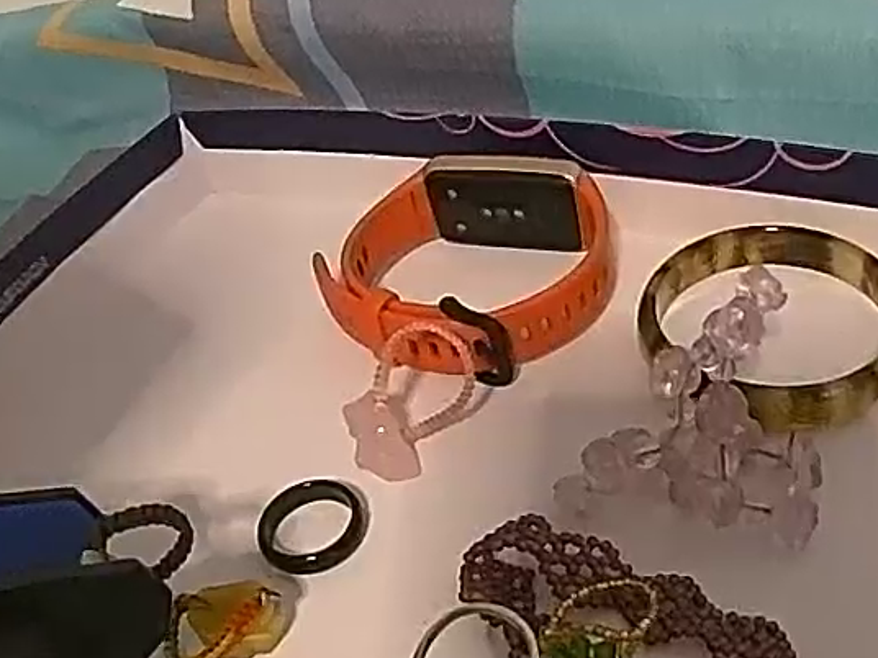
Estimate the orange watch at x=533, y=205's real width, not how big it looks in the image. 6.8 centimetres.
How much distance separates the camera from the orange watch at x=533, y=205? 24.5 centimetres.
